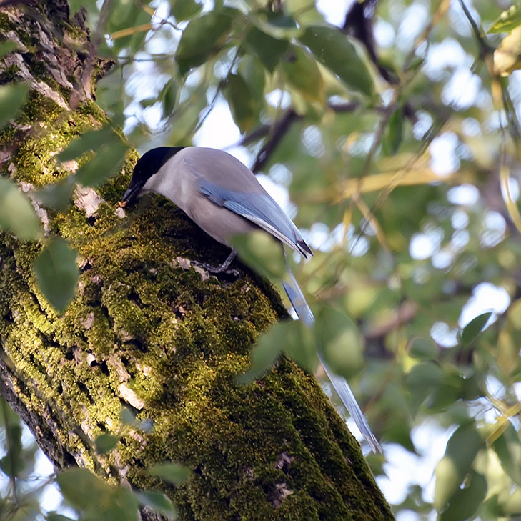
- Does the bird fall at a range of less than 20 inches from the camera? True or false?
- false
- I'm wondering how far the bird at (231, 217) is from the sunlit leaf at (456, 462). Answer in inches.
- about 12.5 inches
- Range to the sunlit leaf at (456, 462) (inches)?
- about 26.3 inches
